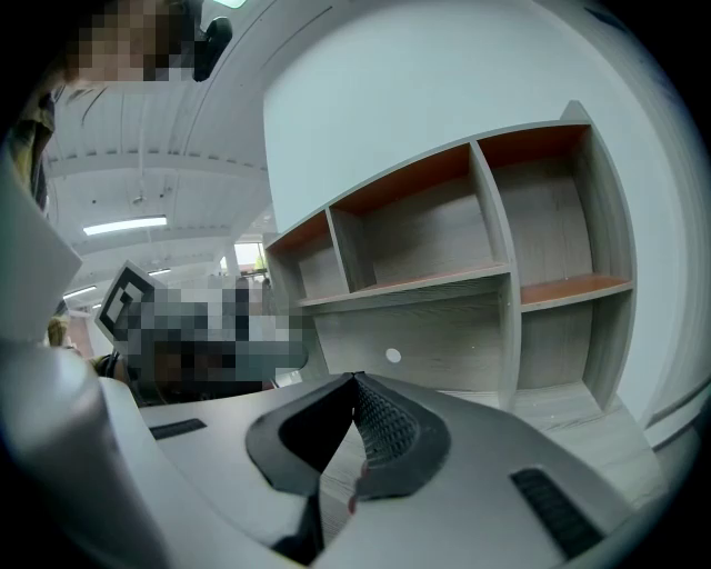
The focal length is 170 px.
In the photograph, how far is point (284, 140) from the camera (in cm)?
56.3

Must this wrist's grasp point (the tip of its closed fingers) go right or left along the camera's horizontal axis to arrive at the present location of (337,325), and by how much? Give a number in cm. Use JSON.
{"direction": "left", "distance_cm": 6.0}

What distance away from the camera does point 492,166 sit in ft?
0.829

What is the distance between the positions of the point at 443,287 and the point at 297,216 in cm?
55.9

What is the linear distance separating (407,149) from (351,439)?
0.735 metres

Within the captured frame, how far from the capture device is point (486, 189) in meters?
0.211

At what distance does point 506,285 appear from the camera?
0.764 feet

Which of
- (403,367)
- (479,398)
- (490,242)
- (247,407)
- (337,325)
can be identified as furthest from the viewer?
(337,325)

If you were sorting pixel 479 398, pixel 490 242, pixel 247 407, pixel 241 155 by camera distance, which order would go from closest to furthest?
1. pixel 247 407
2. pixel 490 242
3. pixel 479 398
4. pixel 241 155

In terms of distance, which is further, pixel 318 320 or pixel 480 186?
pixel 318 320

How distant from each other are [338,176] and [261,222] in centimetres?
317.9

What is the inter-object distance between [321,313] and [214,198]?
283.0 centimetres

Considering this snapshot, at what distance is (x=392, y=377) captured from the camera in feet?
1.662

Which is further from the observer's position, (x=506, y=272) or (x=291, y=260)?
(x=291, y=260)

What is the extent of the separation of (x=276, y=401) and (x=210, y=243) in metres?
4.515

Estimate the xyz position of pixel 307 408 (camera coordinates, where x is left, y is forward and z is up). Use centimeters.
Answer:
(2.2, 6.5, -5.4)

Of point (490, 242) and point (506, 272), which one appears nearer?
point (506, 272)

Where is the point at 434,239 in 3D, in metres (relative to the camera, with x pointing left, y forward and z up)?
(-0.188, 0.367, 0.119)

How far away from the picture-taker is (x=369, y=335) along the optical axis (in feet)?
1.725

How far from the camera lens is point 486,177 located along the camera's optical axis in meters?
0.189

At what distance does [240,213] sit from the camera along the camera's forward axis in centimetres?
258.9

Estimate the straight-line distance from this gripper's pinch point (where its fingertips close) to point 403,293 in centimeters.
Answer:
34.1

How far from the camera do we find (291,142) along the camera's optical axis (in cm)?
54.5

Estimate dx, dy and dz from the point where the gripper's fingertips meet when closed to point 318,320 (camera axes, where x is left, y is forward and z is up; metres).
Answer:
(0.140, 0.533, -0.069)

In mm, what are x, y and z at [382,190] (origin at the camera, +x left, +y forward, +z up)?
(-59, 333, 216)

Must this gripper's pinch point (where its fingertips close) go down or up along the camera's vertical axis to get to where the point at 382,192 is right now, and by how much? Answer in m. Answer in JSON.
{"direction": "up", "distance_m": 0.270}

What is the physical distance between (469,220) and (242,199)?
3.148 m
